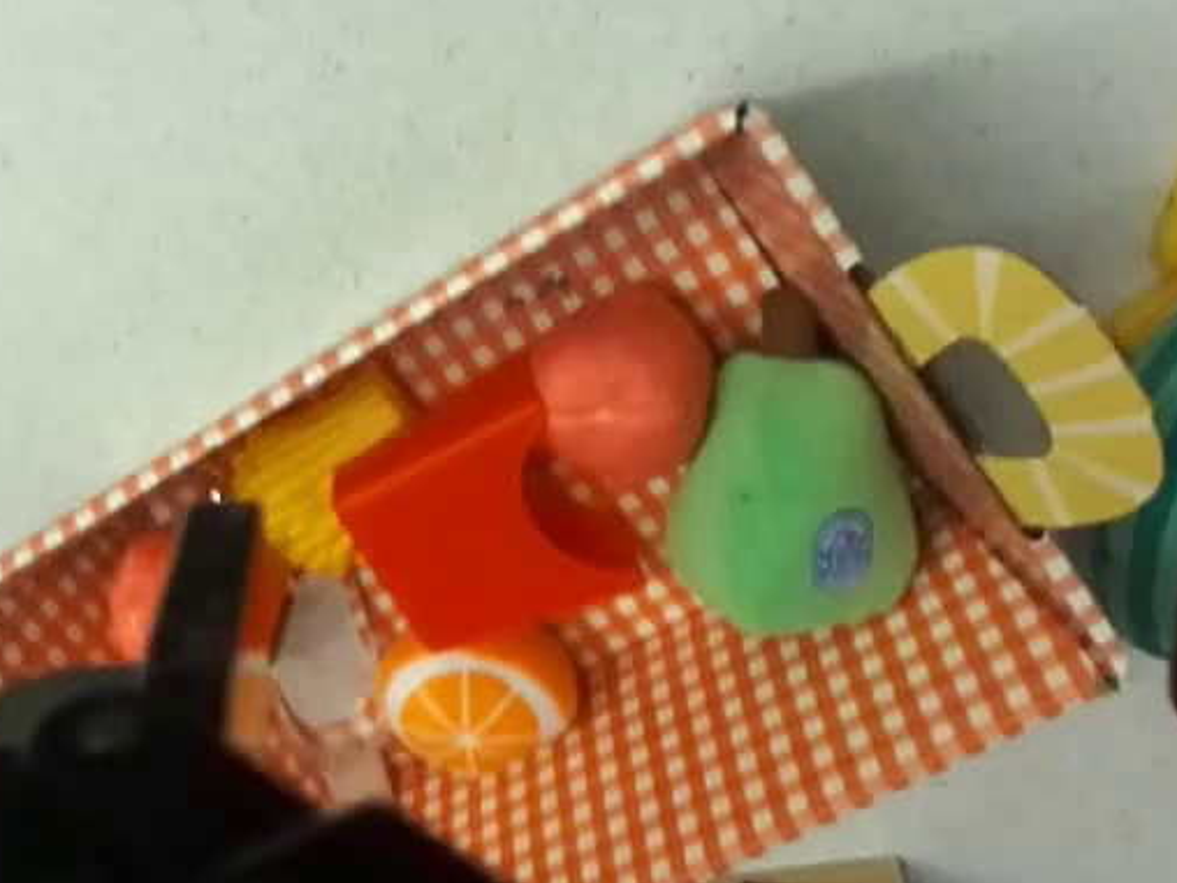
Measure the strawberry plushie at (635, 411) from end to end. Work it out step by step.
Actual size ≈ 5.0 cm
Opposite edges: (604, 300), (654, 479)
Apparent size = √((654 - 604)² + (479 - 300)²) = 186 px
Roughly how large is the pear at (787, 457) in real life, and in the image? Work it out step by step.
Actual size ≈ 7.7 cm
Opposite edges: (784, 353), (794, 636)
Apparent size = √((794 - 784)² + (636 - 353)²) = 283 px
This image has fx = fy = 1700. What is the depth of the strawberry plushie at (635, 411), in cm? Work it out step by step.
Distance from the camera = focal length · actual size / apparent size = 1700 · 5.0 / 186 = 45.7 cm
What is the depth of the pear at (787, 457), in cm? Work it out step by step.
Distance from the camera = focal length · actual size / apparent size = 1700 · 7.7 / 283 = 46.3 cm
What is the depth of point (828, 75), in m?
0.468
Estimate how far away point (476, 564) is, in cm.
48.1
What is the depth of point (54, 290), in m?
0.523
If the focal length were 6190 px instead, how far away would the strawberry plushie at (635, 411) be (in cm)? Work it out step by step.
Distance from the camera = focal length · actual size / apparent size = 6190 · 5.0 / 186 = 166.4 cm
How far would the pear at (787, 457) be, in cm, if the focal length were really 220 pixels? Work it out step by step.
Distance from the camera = focal length · actual size / apparent size = 220 · 7.7 / 283 = 6.0 cm
